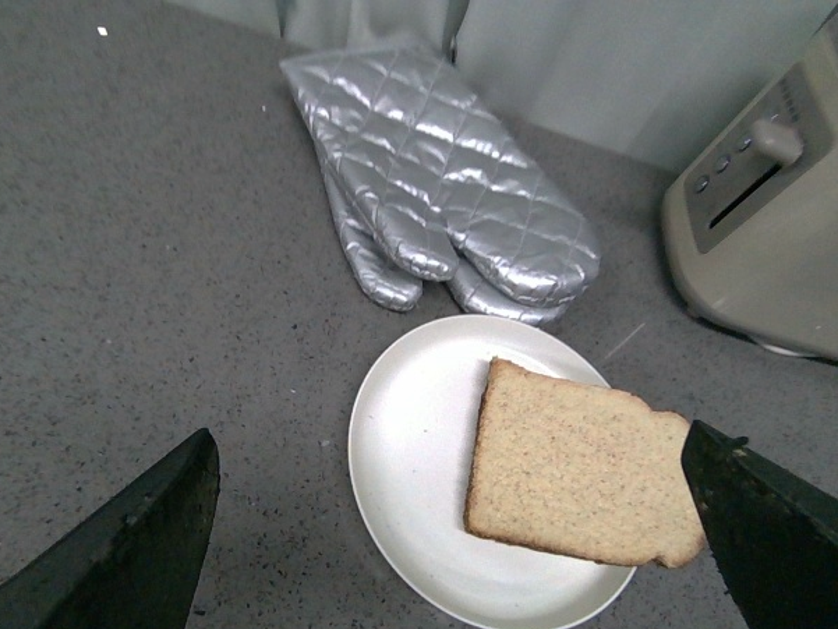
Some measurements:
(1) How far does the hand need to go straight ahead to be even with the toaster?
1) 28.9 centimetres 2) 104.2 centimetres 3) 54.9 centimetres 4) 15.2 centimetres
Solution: 1
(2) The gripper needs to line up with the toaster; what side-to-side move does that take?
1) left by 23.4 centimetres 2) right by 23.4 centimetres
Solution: 2
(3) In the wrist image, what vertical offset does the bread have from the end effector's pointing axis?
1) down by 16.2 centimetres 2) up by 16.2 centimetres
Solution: 1
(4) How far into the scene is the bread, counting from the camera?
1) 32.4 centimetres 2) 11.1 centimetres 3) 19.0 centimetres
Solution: 1
